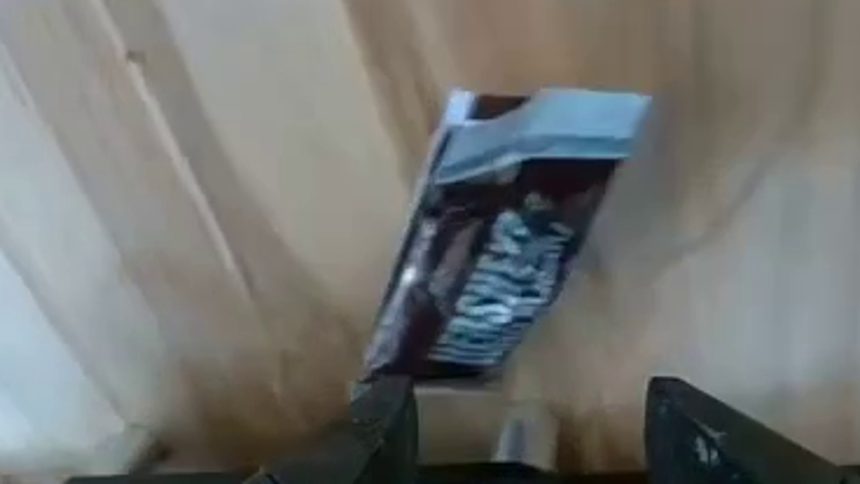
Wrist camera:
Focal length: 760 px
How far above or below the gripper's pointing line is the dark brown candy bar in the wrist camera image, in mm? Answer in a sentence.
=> Nudge it 19 millimeters up.
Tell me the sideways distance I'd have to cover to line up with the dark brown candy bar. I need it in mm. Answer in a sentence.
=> My estimate is 5 millimeters to the left.
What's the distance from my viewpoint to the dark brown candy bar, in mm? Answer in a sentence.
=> It's 125 millimeters away.
